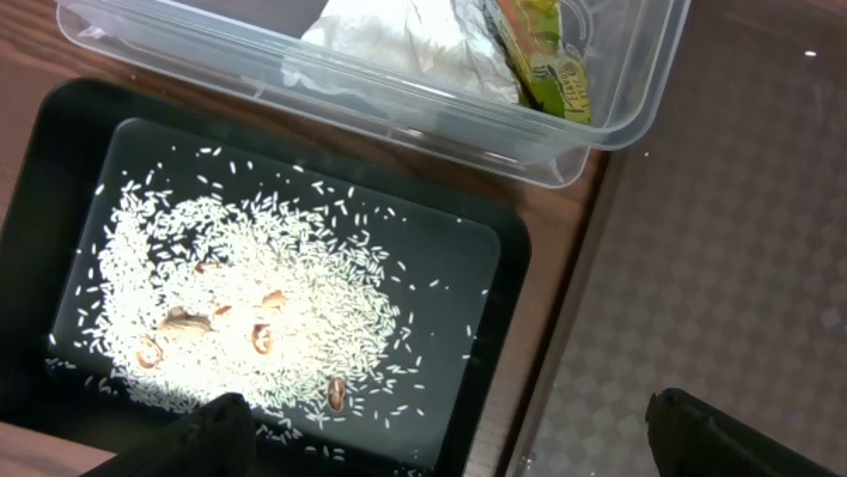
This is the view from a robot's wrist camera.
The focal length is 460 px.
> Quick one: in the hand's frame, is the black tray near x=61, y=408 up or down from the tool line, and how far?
13.0 cm down
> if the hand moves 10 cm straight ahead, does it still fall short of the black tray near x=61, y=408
yes
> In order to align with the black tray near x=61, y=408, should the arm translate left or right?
left
